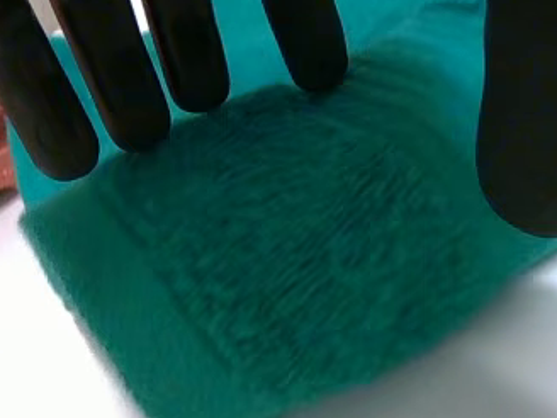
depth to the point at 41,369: 21.7 cm.
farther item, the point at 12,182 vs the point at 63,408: The point at 12,182.
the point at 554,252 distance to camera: 15.5 cm.
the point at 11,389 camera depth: 21.7 cm.
